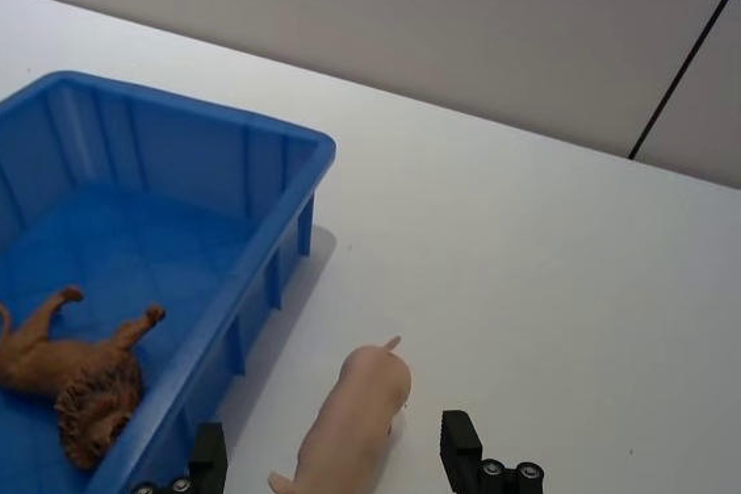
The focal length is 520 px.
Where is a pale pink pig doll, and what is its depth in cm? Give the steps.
Position in the image: (347, 432)
Opposite edges: (311, 425), (378, 469)
Size in pixels = √((378 - 311)² + (469 - 425)²) = 80 px
Real size ≈ 3.1 cm
Distance = focal length × real size / size in pixels = 520 × 3.1 / 80 = 20.1 cm
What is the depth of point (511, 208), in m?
0.366
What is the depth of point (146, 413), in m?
0.164
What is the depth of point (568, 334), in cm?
29.1
